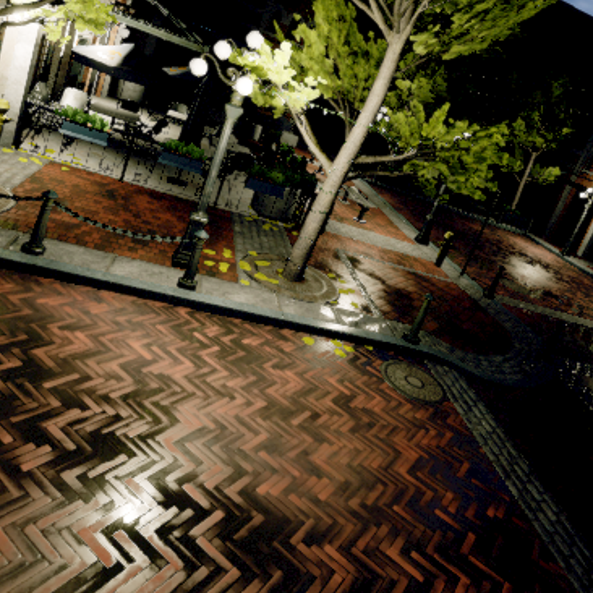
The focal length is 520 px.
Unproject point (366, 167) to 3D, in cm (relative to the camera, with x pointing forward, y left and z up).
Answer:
(2826, -398, 731)

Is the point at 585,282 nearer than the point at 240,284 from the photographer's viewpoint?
No

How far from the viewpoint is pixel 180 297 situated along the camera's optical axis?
292 inches

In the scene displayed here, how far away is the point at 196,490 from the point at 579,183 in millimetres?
28160

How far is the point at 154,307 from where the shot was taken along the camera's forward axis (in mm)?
7258

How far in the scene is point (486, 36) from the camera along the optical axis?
702 centimetres

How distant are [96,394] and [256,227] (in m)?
6.52

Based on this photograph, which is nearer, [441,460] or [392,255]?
[441,460]

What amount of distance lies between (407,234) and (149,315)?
10715mm

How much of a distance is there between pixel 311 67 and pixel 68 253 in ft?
14.2

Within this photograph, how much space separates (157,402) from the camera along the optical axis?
5.61m

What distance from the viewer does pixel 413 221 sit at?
62.9ft

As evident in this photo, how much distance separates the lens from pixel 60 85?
42.0 feet

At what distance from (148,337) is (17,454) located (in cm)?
218

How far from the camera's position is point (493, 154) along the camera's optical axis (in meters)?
7.57

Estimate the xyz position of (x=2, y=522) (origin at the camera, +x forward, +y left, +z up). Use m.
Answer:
(4.04, 1.98, -1.49)

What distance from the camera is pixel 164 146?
1078 centimetres

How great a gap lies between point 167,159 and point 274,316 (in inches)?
196

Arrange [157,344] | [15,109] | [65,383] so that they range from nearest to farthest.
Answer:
1. [65,383]
2. [157,344]
3. [15,109]

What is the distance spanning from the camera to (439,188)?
15.3 meters

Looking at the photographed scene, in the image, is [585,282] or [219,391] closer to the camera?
[219,391]

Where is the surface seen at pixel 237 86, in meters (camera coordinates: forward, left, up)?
(6.67, 0.79, 2.80)

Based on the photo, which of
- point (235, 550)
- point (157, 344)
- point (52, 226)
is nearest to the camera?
point (235, 550)
